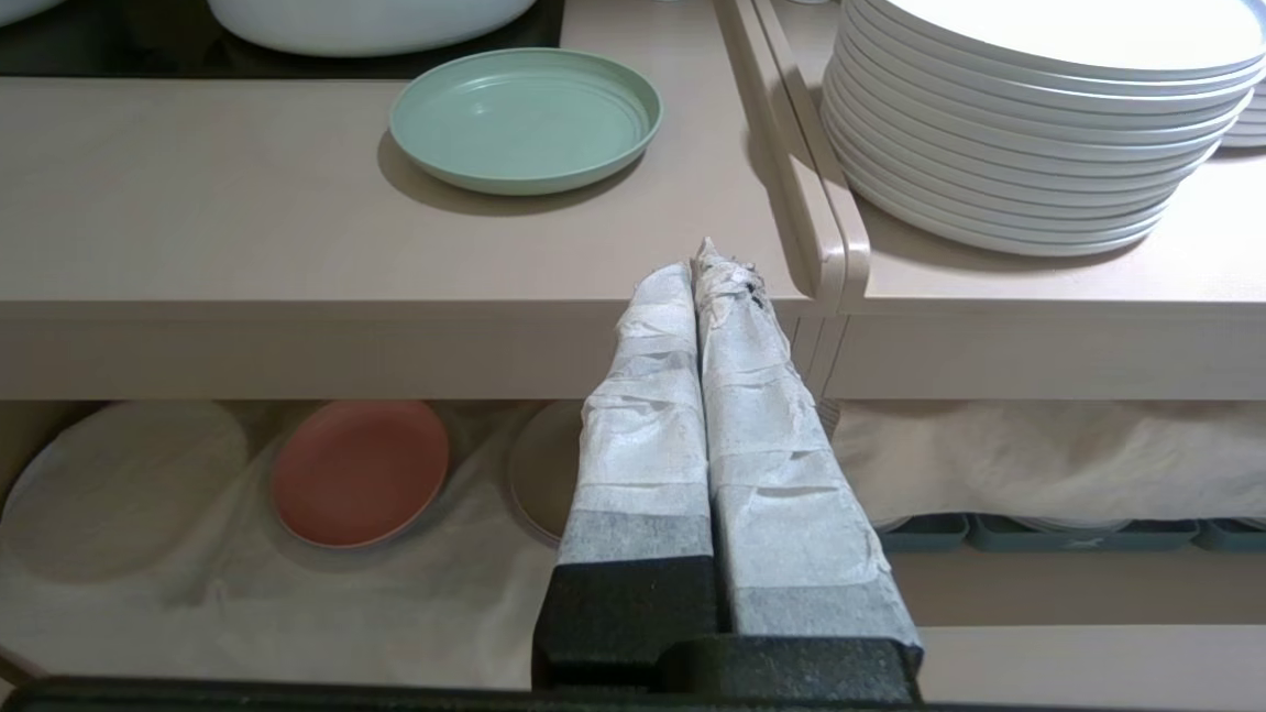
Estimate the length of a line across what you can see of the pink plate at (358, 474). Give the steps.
Actual span ≈ 19.5 cm
Endpoints: (272, 474), (447, 474)
Span in the image = 447 - 272 = 175 px
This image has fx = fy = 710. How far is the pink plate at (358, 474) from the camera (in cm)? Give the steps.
Depth = focal length · actual span / span in the image = 710 · 19.5 / 175 = 79.1 cm
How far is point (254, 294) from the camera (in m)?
0.399
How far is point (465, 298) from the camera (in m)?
0.402
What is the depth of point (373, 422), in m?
0.826
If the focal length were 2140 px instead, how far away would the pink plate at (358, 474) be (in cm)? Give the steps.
Depth = focal length · actual span / span in the image = 2140 · 19.5 / 175 = 238.5 cm
